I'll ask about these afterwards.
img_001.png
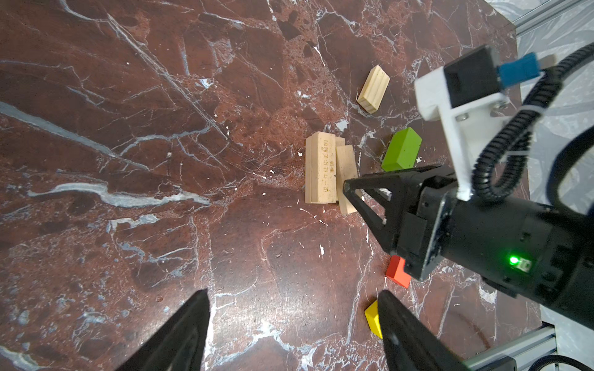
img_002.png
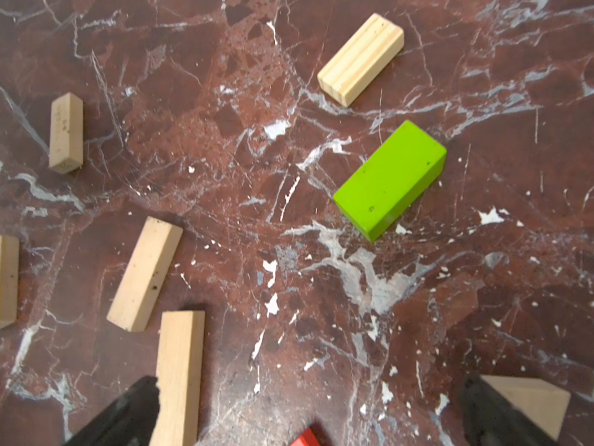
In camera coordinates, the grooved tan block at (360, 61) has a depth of 21 centimeters.
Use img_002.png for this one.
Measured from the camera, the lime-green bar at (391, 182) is 17 centimeters away.
